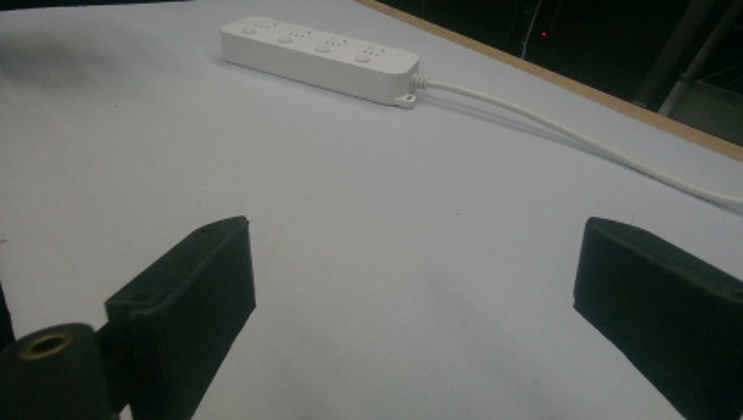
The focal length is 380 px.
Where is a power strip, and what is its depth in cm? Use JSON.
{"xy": [361, 69], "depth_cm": 34.7}
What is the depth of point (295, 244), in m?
0.22
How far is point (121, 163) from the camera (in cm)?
25.3
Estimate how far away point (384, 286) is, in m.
0.20
